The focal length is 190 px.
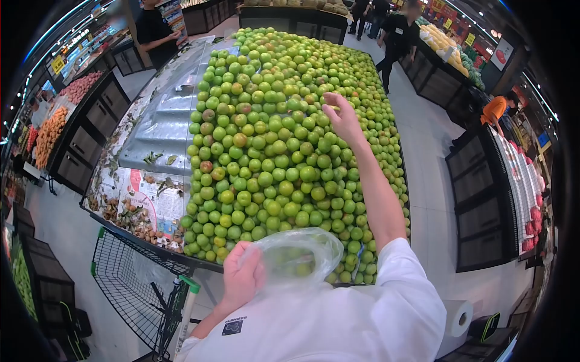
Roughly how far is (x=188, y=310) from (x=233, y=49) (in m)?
0.939

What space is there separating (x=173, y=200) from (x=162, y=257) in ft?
1.974

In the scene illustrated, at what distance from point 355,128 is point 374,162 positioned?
0.274 feet

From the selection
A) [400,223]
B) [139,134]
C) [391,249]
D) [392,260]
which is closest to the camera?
[392,260]

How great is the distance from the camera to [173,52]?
48.95 inches

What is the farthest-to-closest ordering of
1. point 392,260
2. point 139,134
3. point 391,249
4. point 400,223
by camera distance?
point 139,134, point 400,223, point 391,249, point 392,260

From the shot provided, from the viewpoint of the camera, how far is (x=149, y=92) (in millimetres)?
860

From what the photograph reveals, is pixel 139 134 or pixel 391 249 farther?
pixel 139 134

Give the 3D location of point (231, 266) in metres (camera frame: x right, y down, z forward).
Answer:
(-0.088, 0.141, 0.292)

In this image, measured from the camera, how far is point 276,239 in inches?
11.85

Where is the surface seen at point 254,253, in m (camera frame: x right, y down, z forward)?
(-0.047, 0.116, 0.298)

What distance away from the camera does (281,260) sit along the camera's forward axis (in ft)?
1.651

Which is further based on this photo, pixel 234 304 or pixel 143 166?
pixel 143 166

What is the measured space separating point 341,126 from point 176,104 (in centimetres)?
60.0

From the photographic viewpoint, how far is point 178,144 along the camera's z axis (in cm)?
58.6

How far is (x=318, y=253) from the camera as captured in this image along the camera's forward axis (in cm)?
36.9

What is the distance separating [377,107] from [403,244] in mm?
704

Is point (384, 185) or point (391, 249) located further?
point (384, 185)

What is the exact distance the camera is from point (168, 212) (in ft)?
1.865

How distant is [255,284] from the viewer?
297 mm

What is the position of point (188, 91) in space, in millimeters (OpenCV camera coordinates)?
(-360, -359, 573)

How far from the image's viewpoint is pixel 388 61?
1883 millimetres

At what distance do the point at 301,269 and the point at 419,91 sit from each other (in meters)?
3.960
